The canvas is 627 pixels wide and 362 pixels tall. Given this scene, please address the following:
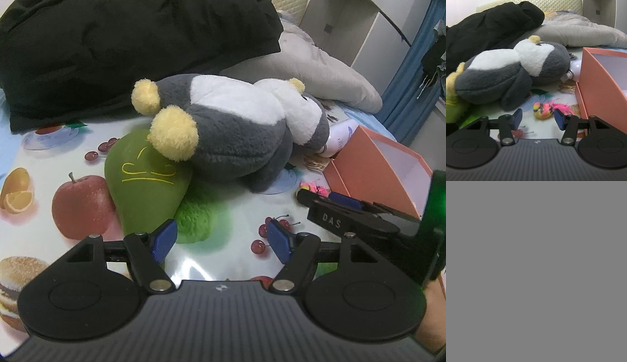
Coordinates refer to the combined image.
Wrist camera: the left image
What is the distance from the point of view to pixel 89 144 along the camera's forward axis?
0.248 m

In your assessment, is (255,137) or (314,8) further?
(314,8)

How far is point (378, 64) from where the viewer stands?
4.533 feet

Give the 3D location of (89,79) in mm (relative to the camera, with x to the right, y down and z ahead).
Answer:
(-198, -142, 243)

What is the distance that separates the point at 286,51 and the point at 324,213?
0.453m

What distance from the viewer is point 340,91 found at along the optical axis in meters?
0.570

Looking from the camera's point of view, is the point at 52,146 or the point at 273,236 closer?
the point at 273,236

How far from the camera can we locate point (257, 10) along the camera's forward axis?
306 millimetres

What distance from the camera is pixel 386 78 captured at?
59.74 inches

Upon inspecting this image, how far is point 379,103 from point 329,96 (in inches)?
19.36

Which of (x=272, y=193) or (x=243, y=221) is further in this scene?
(x=272, y=193)

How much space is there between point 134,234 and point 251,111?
18.1cm

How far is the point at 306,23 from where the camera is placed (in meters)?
1.429

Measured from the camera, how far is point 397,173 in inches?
15.33

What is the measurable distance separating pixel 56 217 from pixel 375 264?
27.0cm

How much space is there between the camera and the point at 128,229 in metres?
0.167

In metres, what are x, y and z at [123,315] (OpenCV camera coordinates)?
(-0.027, 0.039, 0.043)
